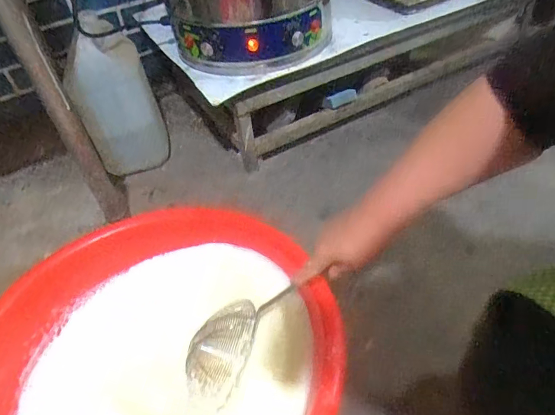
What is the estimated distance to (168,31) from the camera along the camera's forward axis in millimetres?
1052

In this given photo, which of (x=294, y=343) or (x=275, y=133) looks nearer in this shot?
(x=294, y=343)

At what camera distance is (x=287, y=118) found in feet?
3.581

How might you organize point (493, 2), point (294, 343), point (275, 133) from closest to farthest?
1. point (294, 343)
2. point (275, 133)
3. point (493, 2)

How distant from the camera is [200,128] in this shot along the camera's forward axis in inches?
48.31

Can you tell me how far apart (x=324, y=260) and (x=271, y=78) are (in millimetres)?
542

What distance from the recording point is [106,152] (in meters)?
1.085

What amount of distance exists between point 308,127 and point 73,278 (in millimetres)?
647

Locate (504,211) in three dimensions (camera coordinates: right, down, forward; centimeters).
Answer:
(46.5, 0.8, 85.9)

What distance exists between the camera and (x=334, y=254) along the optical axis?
49.8 centimetres

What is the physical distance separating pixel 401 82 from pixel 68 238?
37.97 inches

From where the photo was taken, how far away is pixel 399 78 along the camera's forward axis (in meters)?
1.211

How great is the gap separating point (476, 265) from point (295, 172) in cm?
48.8

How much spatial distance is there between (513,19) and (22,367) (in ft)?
4.972

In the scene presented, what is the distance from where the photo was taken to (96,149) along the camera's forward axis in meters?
1.074

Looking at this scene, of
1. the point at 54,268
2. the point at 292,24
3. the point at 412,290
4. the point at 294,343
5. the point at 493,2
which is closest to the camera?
the point at 294,343

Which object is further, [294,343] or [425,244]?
[425,244]

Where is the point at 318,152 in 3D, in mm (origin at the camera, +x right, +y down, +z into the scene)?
(109, -145, 1134)

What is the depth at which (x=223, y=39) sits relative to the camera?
0.895 meters

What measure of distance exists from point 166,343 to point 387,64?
877mm

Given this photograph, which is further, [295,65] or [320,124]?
[320,124]

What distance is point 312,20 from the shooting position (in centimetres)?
91.8

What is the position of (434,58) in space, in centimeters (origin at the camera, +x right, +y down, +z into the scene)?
(45.6, -43.3, 123.3)
